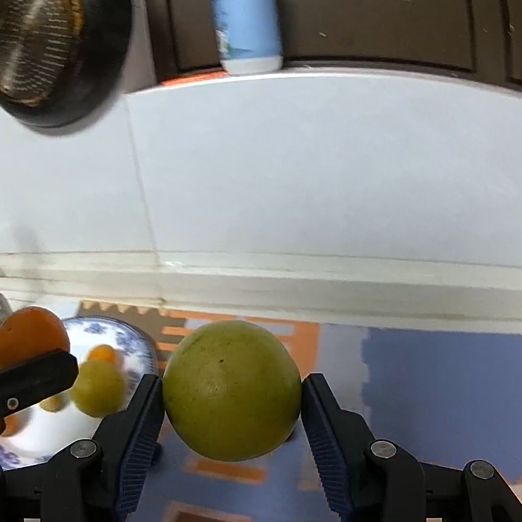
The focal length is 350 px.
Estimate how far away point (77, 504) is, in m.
0.055
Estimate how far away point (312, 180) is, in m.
0.318
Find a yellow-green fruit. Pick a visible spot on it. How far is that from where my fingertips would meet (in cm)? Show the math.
Where the fingertips would meet: pixel (235, 384), depth ≈ 12.9 cm
Yellow-green fruit: pixel (231, 389), depth ≈ 9.7 cm
Forward = object depth - fingertip depth = 9.7 - 12.9 = -3.2 cm
Right of the fingertips ≈ -0.1 cm
Down from the fingertips ≈ -0.7 cm
Straight-line distance = √(forward² + right² + down²) = √((-3.2)² + (-0.1)² + (-0.7)²) = 3.3 cm
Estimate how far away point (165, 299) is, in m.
0.424
